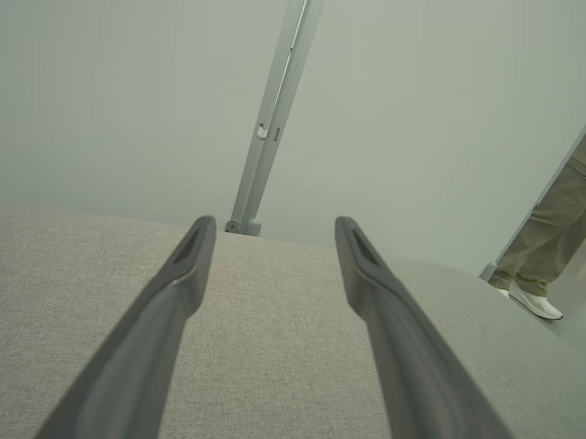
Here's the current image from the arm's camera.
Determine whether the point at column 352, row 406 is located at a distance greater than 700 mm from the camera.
no
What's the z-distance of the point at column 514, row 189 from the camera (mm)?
1047 mm
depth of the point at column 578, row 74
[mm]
887 mm
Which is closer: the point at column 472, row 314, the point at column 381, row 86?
the point at column 472, row 314
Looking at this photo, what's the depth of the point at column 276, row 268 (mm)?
416 mm
